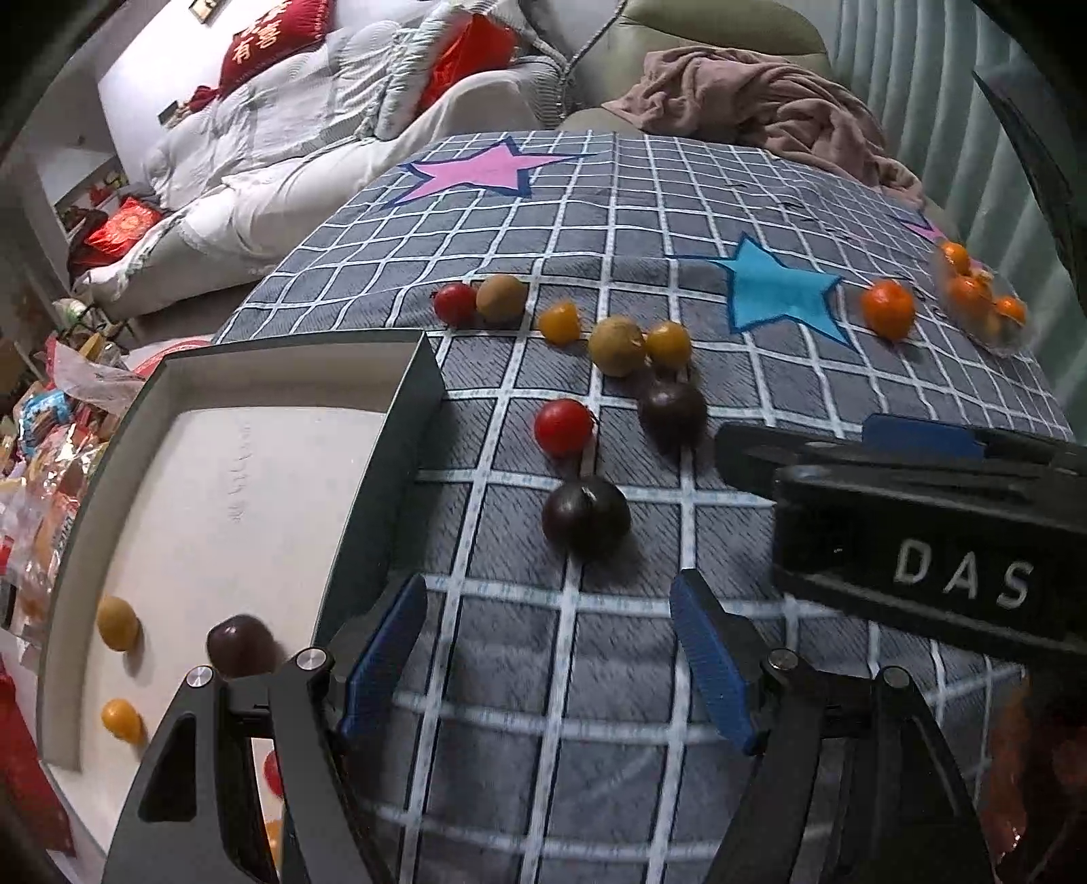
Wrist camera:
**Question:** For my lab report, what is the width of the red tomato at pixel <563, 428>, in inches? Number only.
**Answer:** 0.9

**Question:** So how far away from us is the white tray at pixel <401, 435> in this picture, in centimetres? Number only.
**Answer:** 14.9

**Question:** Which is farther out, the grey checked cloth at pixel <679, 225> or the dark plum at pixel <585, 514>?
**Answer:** grey checked cloth

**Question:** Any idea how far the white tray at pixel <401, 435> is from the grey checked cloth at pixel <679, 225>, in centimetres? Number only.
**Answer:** 25.8

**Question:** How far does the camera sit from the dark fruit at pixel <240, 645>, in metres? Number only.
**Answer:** 0.104

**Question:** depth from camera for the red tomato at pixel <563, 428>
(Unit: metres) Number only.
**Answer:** 0.153

